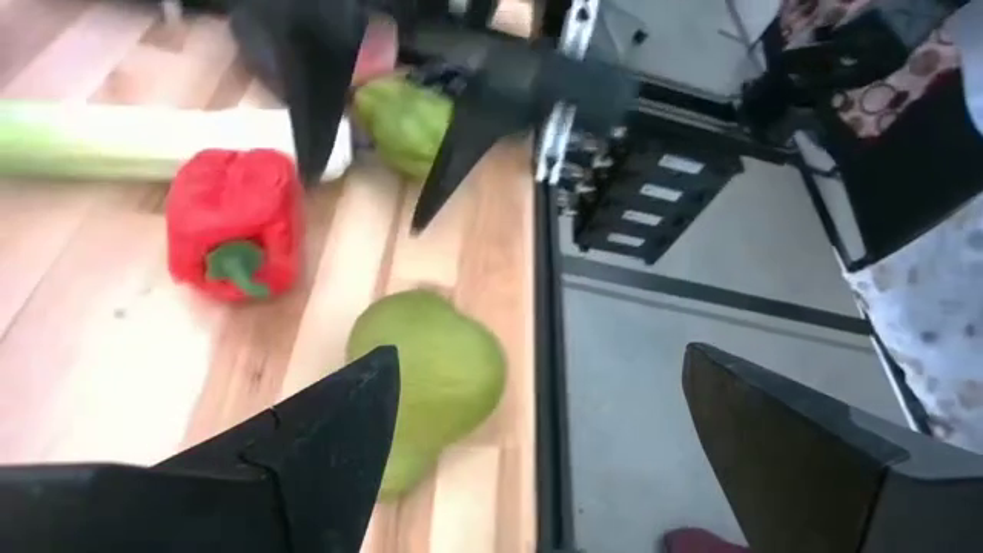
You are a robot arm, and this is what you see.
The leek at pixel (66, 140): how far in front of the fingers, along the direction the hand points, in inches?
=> Approximately 7.3 in
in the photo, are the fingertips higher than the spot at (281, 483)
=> Yes
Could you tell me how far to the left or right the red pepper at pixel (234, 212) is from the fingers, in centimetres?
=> Left 14.1 cm
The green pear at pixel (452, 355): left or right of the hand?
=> Left
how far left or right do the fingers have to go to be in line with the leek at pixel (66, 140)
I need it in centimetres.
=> Left 24.9 cm
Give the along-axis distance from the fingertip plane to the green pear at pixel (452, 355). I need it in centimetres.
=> Approximately 11.0 cm
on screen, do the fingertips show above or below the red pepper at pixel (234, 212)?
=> Below
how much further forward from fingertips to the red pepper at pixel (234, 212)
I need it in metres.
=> Approximately 0.146 m
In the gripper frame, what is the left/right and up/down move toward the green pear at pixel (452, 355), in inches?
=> Left 1.2 in / down 2.2 in
